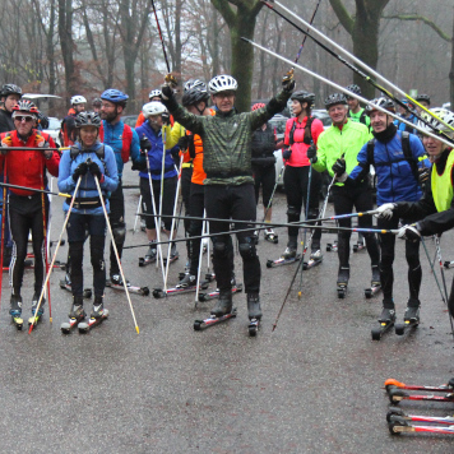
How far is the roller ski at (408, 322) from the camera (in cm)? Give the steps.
Opposite edges: (418, 307), (399, 335)
Real size ≈ 31.6 cm
Size in the image = √((418 - 399)² + (335 - 307)²) = 34 px
Focal length ≈ 760 px
Distance = focal length × real size / size in the image = 760 × 31.6 / 34 = 706.4 cm
